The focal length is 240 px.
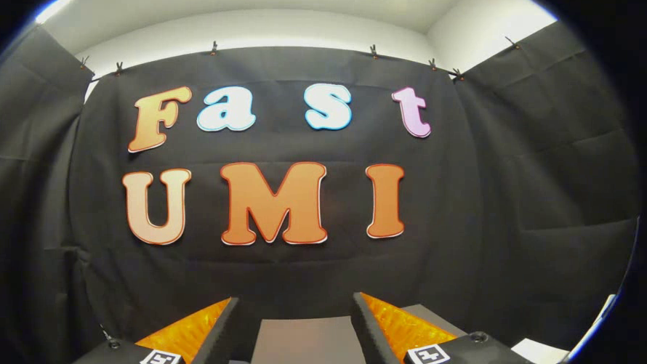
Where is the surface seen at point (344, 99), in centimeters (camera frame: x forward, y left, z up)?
(100.1, -10.2, 42.3)

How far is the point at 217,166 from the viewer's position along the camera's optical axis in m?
0.82

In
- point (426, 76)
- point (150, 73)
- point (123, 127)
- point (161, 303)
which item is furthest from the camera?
point (426, 76)

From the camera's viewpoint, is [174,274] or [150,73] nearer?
[174,274]

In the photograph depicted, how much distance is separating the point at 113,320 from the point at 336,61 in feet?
5.96

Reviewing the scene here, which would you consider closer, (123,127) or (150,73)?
(123,127)

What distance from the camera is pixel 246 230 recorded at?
0.78m

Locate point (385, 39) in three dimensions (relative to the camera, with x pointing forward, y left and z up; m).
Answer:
(1.567, -0.542, 1.344)

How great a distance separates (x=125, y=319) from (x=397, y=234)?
130.3cm

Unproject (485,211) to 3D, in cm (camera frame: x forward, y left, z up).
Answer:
(97.5, -81.2, -14.1)

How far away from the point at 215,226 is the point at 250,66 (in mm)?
861

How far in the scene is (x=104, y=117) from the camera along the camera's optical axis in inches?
29.85

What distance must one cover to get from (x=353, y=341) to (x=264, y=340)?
0.17 meters

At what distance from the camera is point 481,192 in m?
1.02

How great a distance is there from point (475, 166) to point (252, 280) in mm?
1185

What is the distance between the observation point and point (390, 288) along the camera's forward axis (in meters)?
0.84

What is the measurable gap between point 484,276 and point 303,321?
97.7 centimetres

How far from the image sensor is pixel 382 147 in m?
0.96

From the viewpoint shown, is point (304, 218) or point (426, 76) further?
point (426, 76)

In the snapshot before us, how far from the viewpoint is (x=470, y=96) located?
3.562ft

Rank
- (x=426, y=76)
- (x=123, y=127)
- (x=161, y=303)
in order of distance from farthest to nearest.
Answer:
(x=426, y=76) > (x=123, y=127) > (x=161, y=303)

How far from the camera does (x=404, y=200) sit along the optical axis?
3.060ft

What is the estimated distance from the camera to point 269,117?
3.007 feet
